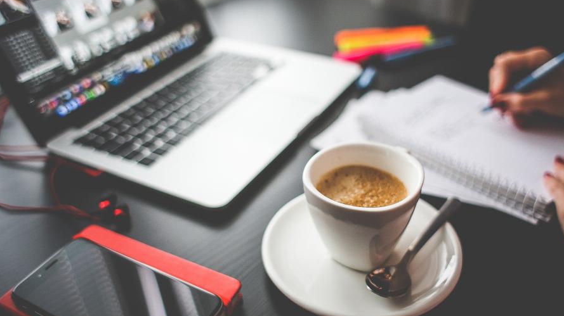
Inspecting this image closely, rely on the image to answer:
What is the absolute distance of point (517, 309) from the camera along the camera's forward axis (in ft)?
1.33

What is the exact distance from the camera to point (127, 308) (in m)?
0.40

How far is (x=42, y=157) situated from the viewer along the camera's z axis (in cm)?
67

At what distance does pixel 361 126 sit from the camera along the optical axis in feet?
2.12

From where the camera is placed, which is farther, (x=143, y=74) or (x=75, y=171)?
(x=143, y=74)

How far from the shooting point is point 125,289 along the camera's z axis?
1.37ft

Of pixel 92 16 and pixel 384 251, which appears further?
pixel 92 16

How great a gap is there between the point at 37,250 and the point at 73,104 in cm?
26

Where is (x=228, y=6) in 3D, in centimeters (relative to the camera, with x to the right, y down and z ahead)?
(-15, -44, 120)

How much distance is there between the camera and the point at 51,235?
0.53 metres

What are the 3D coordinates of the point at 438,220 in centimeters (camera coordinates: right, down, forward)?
(17, 7, 44)

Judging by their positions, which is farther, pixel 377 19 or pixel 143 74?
pixel 377 19

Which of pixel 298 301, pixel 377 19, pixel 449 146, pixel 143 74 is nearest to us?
pixel 298 301

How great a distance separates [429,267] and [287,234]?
0.52ft

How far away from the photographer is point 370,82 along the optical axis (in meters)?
0.79

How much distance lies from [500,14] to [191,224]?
116 cm

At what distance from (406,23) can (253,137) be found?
0.57m

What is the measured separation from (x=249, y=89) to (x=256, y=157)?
0.21 metres

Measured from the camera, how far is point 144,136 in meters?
0.65

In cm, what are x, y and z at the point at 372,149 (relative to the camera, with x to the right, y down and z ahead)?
(10, -1, 46)

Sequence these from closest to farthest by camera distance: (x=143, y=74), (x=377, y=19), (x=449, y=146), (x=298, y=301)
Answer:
1. (x=298, y=301)
2. (x=449, y=146)
3. (x=143, y=74)
4. (x=377, y=19)

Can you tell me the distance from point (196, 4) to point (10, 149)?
441 millimetres

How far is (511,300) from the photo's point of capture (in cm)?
42
